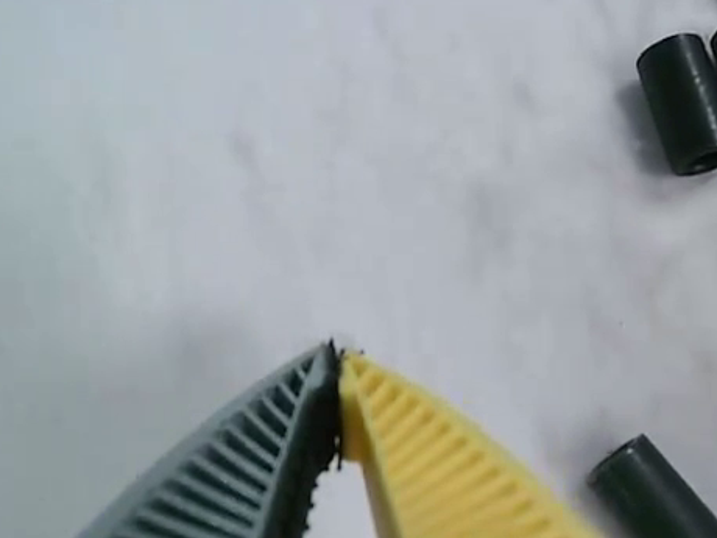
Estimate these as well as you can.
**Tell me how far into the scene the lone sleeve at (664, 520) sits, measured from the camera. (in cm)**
~15.0 centimetres

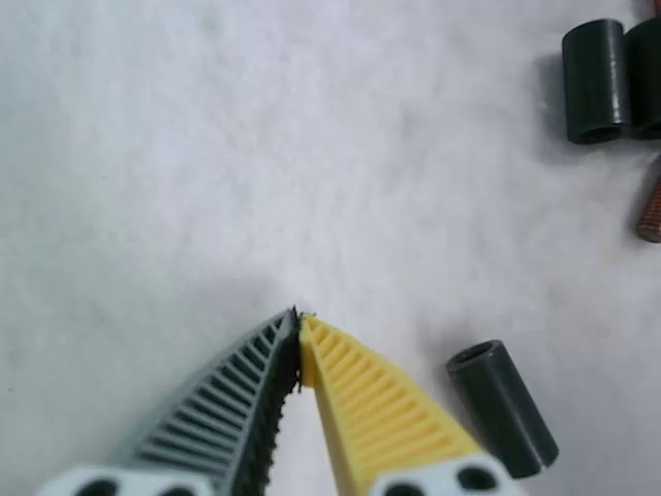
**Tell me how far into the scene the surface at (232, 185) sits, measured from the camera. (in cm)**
~14.8 centimetres

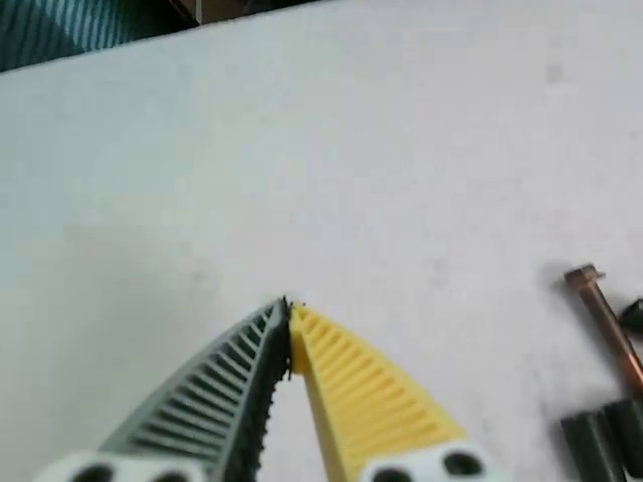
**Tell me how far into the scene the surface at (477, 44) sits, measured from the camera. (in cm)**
~30.4 centimetres

